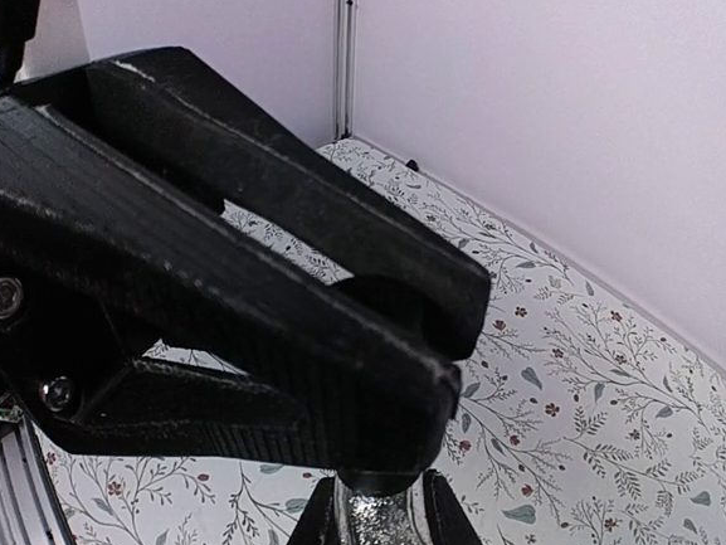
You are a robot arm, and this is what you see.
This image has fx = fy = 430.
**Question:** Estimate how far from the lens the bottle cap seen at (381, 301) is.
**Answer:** 5.2 cm

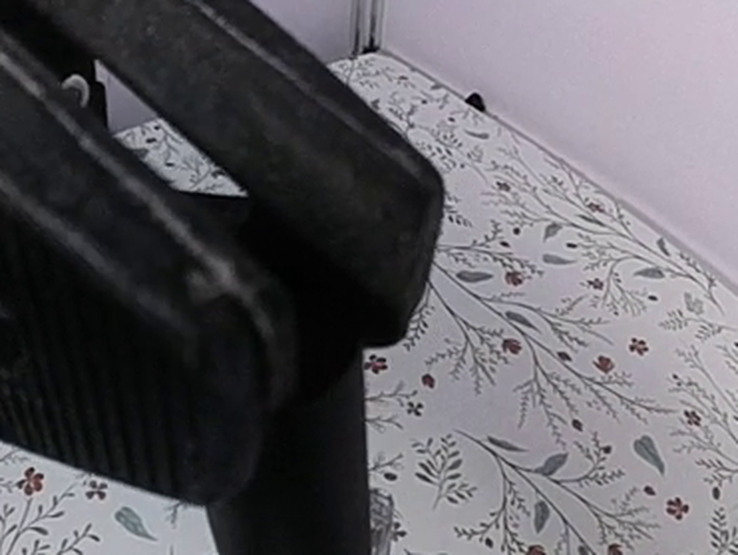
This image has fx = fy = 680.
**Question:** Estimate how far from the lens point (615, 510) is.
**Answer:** 40.5 cm

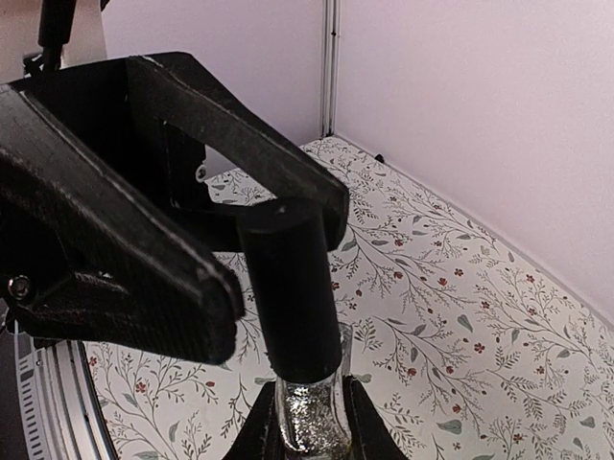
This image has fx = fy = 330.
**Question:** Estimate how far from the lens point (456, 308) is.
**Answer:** 44.7 cm

